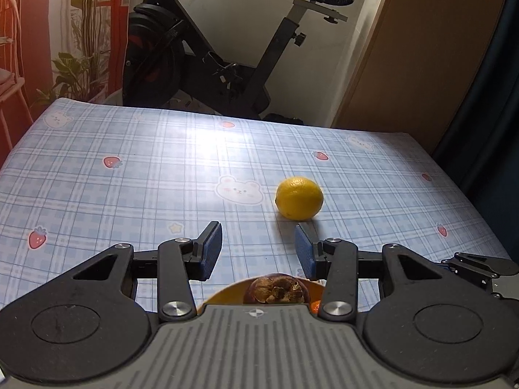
(1) For my lab report, what is the width of the lemon, in inches? Roughly is fine. Return JSON.
Solution: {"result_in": 2}
(2) Give me the depth of the yellow plate. I need it in inches. Roughly is fine. Return JSON.
Solution: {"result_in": 9}
